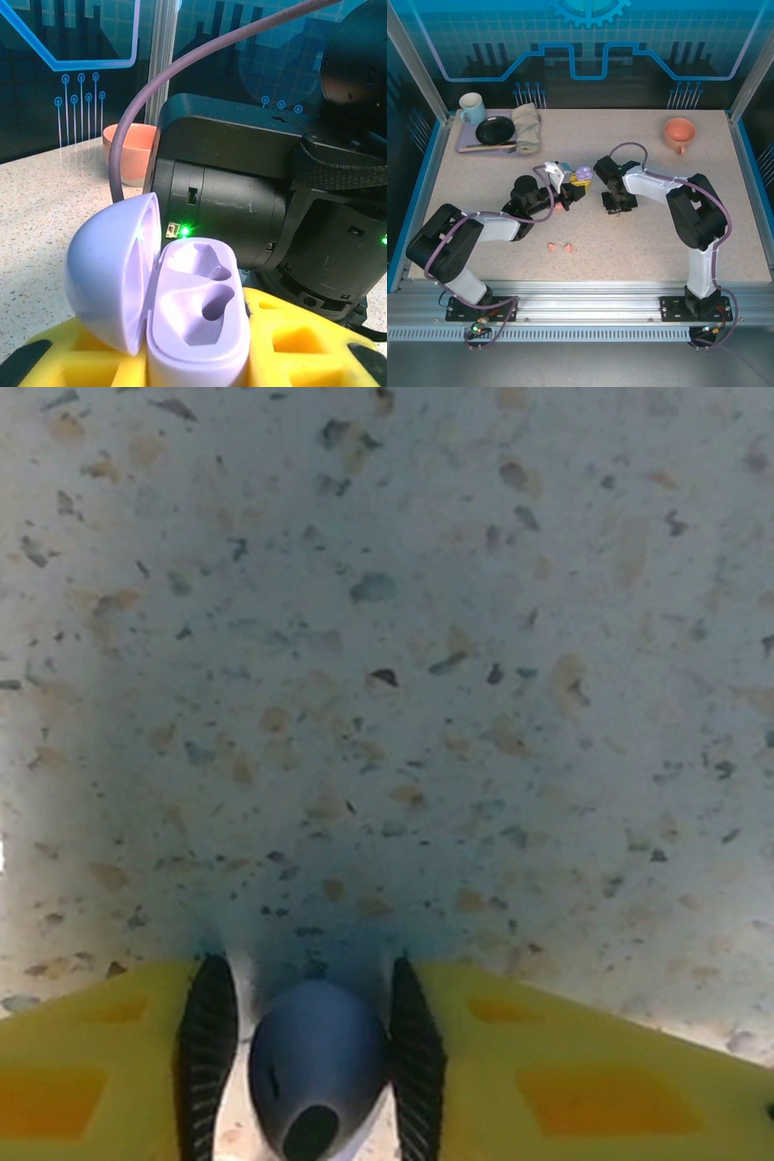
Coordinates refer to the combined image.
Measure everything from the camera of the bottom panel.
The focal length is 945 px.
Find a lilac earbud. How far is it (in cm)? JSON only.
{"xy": [320, 1065], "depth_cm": 8.3}
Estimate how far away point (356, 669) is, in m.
0.083
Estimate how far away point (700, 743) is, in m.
0.087
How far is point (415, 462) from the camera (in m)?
0.078
